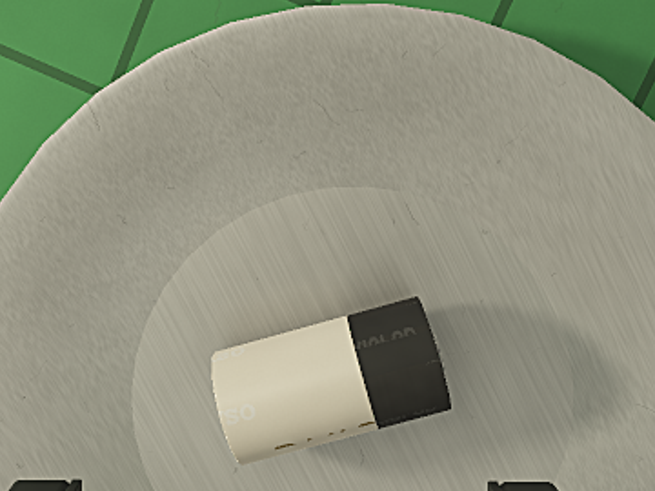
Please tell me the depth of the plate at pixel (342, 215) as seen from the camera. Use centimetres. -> As far as I can tell, the plate at pixel (342, 215) is 23.5 centimeters from the camera.
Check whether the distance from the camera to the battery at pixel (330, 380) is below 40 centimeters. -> yes
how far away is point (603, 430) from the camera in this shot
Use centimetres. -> From the lens, point (603, 430) is about 24.5 centimeters away.
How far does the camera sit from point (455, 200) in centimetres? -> Point (455, 200) is at a depth of 23.4 centimeters.
